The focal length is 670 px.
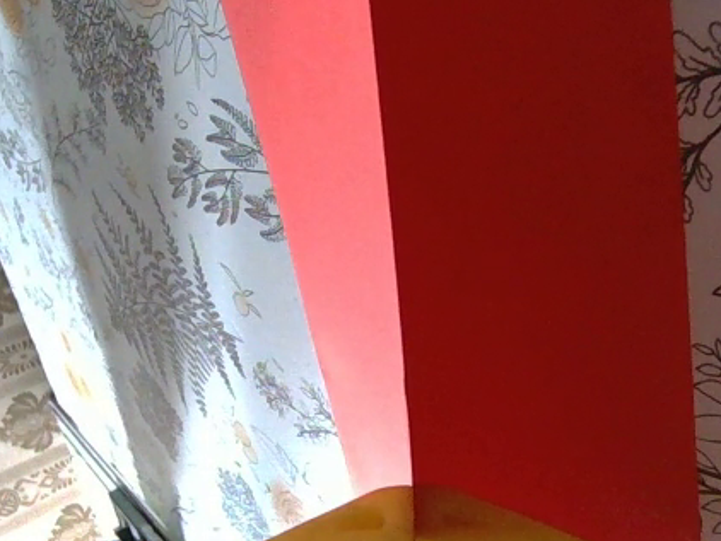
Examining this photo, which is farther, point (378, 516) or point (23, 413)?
point (23, 413)

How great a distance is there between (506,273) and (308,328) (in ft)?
0.305

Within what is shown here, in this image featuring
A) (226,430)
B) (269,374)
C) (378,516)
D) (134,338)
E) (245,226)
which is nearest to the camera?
(378,516)

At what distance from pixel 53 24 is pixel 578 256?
232mm

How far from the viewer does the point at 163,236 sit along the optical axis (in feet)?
0.775

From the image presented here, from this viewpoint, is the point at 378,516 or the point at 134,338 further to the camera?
the point at 134,338

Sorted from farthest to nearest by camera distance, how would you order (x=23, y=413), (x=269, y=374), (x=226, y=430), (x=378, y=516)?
(x=23, y=413)
(x=226, y=430)
(x=269, y=374)
(x=378, y=516)

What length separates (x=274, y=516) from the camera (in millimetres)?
253

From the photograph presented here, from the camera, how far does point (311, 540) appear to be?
0.075m

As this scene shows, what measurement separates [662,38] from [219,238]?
0.476ft

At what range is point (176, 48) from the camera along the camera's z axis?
0.173 m

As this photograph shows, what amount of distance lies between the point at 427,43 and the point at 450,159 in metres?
0.014

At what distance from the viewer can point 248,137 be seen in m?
0.160

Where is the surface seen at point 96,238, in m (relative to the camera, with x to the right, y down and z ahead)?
(-0.120, -0.015, 0.312)

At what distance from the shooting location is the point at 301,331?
17.6 centimetres

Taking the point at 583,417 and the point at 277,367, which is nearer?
the point at 583,417

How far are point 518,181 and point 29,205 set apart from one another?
1.294ft

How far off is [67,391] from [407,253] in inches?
22.35

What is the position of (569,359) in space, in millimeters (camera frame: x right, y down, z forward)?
(28, 12, 88)

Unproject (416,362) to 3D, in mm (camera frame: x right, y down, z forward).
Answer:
(8, 12, 90)

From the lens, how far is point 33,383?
2.359 feet

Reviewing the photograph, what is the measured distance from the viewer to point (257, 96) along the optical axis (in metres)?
0.147

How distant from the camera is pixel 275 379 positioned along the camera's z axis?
7.94 inches
